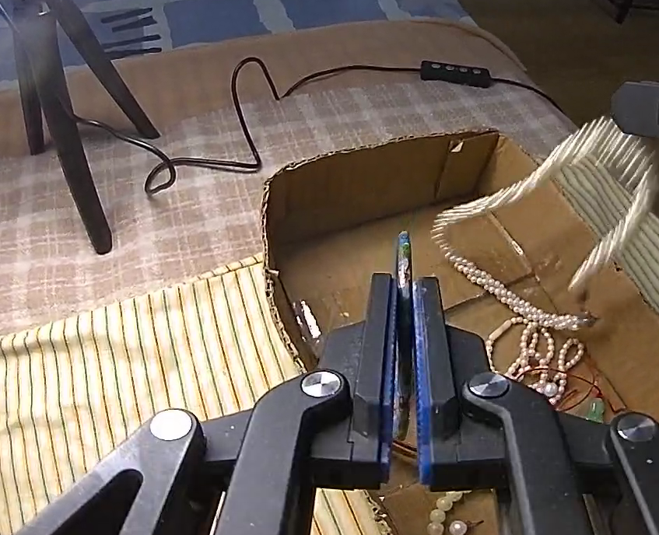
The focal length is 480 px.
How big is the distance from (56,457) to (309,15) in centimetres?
50.5

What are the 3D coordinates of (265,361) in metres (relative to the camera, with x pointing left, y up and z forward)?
(0.036, -0.053, 0.261)

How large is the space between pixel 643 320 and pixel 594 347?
43 mm

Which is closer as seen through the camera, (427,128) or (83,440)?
(83,440)

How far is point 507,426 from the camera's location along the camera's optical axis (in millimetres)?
72

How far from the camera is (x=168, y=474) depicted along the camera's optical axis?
2.64 inches

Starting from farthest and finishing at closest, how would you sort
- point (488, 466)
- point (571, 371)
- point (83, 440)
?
point (571, 371) > point (83, 440) > point (488, 466)

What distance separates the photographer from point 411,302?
116mm

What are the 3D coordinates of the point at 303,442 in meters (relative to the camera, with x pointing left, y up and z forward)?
(0.005, -0.029, 0.075)

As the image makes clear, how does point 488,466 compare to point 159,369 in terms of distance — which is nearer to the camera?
point 488,466

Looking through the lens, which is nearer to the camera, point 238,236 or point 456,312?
point 456,312

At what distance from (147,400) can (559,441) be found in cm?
22.5

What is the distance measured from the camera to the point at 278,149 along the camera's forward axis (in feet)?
1.164

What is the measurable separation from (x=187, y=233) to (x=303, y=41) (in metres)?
0.254

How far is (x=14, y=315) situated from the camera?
257 millimetres

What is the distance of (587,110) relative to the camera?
0.986 m

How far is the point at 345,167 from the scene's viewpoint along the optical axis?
0.885 feet

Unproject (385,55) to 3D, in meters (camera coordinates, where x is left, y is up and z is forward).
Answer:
(-0.053, 0.210, 0.441)

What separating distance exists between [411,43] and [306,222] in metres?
0.285

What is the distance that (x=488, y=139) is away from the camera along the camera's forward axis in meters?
0.287

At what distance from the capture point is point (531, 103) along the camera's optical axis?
408 mm

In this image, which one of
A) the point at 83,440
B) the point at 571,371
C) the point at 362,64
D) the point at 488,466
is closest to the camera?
the point at 488,466
